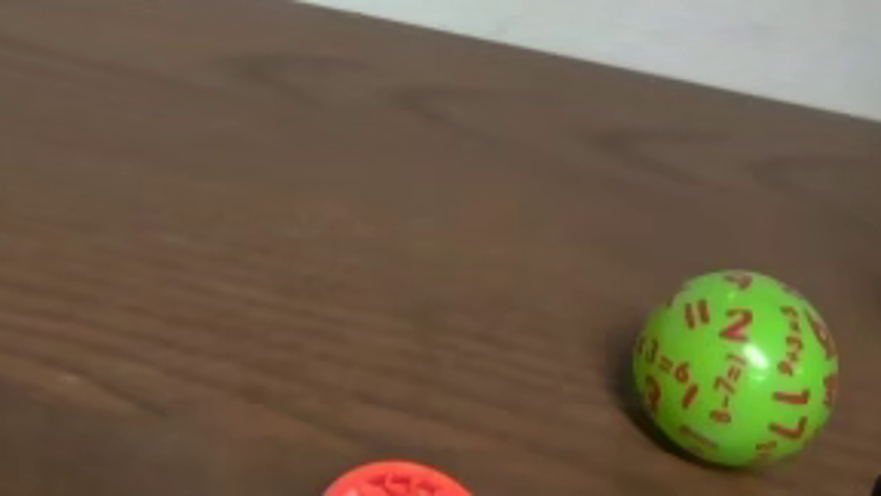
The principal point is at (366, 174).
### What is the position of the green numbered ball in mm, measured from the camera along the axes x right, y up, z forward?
[118, -56, 316]

